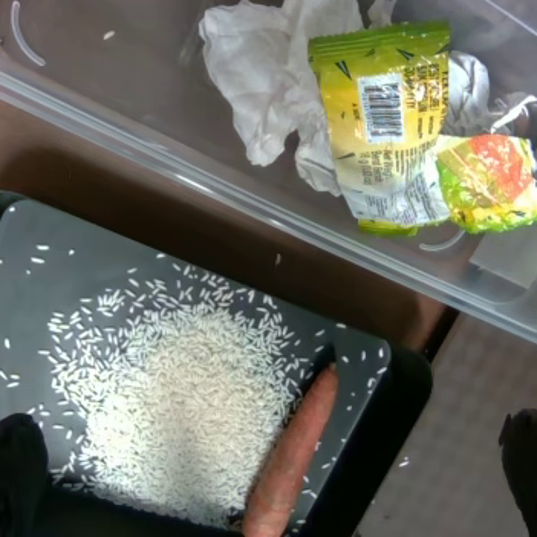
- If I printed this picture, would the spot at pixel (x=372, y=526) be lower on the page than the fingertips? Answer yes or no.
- yes
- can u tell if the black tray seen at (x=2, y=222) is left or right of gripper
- left
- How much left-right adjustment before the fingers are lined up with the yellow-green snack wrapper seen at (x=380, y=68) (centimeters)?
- right by 4.6 cm
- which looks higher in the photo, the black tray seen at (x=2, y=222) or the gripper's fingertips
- the black tray seen at (x=2, y=222)
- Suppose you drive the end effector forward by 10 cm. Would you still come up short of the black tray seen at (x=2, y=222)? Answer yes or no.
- yes
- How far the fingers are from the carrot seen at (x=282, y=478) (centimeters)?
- 23.9 cm
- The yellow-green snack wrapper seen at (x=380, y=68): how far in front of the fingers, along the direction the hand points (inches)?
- 5.8 in
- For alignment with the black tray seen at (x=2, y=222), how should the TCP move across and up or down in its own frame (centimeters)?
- left by 14.3 cm and down by 2.5 cm
